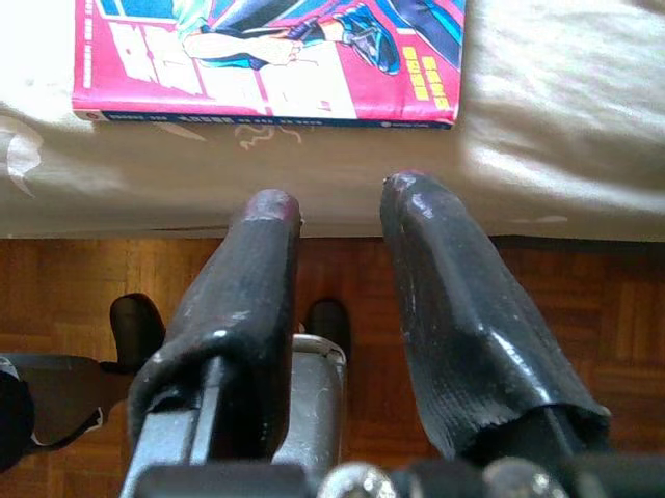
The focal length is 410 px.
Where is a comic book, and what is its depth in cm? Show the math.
Position in the image: (356, 62)
Edge pixels: (75, 63), (460, 63)
Size in pixels = 460 - 75 = 385 px
Actual size ≈ 21.9 cm
Distance from the camera = focal length * actual size / size in pixels = 410 * 21.9 / 385 = 23.3 cm
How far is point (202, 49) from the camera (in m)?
0.23
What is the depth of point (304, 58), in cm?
23.0
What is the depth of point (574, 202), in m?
0.25
